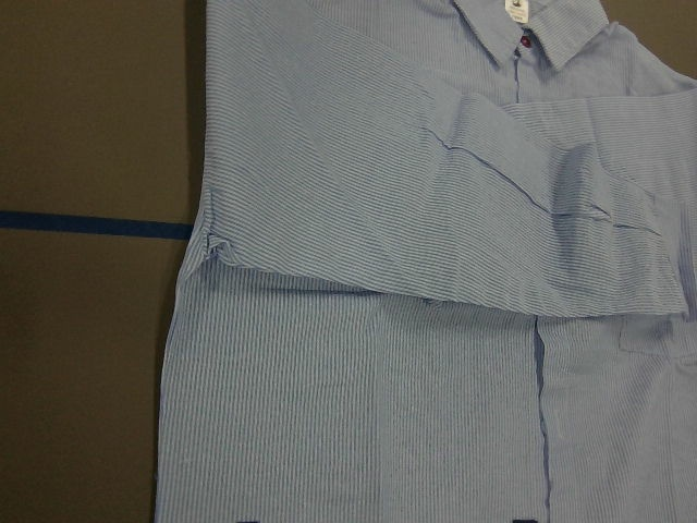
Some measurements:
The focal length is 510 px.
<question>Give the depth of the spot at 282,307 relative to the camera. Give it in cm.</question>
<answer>The camera is 31.8 centimeters from the spot at 282,307.</answer>
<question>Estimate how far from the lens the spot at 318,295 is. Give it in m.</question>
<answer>About 0.328 meters from the camera.</answer>
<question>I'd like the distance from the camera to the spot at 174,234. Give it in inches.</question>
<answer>12.1 inches from the camera.</answer>
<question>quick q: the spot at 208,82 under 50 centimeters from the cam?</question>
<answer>Yes</answer>
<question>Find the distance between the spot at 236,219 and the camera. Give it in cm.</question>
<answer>Estimated at 30.8 centimeters.</answer>
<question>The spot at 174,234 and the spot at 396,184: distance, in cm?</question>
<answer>Just about 15.7 centimeters.</answer>
